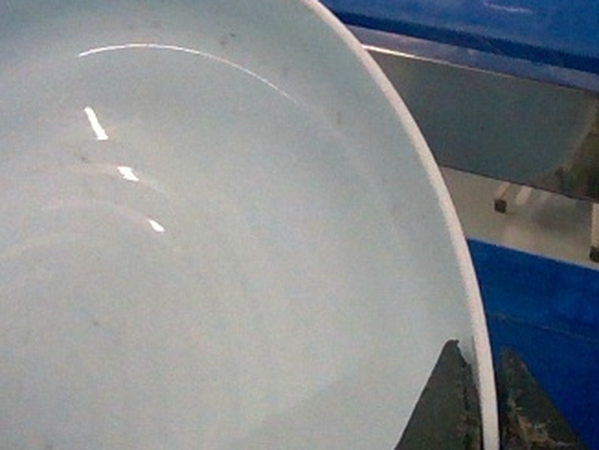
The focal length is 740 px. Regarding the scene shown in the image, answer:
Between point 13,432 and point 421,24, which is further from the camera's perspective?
point 421,24

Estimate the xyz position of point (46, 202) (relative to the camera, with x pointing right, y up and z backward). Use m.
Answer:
(-0.048, 0.004, -0.151)

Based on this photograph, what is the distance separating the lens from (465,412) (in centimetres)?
8.1

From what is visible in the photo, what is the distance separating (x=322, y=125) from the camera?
11.8 cm

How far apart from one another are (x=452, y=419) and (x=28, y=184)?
106mm

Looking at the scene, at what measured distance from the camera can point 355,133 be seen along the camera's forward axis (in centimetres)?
11.2

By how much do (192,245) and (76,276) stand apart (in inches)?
0.95

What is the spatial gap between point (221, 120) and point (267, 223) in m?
0.021

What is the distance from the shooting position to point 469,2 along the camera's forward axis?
29.5 cm

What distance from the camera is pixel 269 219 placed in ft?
0.414

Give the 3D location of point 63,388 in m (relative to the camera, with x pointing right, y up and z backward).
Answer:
(-0.041, -0.029, -0.137)

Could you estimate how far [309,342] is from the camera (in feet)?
0.388

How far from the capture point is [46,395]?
139 millimetres

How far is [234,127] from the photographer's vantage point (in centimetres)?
13.2

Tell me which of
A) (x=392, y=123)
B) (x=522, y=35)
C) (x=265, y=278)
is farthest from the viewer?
(x=522, y=35)

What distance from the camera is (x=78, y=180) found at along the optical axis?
5.87 inches

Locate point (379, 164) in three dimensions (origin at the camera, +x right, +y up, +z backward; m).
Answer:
(0.012, 0.009, -0.108)

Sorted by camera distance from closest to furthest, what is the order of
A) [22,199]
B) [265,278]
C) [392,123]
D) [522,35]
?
[392,123], [265,278], [22,199], [522,35]

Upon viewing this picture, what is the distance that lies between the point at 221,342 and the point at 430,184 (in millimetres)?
52

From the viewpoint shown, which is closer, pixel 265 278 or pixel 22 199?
pixel 265 278

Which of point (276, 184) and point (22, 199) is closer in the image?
point (276, 184)
